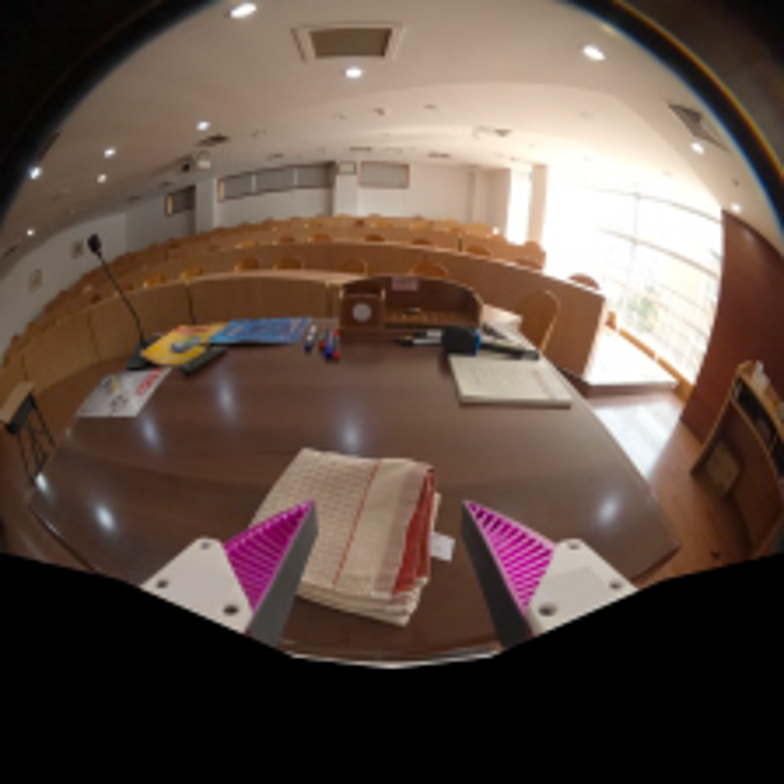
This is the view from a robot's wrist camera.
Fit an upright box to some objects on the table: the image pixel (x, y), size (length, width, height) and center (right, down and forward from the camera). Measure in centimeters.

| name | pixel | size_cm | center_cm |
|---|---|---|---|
| folded beige cloth | [369, 554] | [19.9, 17.1, 5.6] | [-5.7, 14.7, 30.4] |

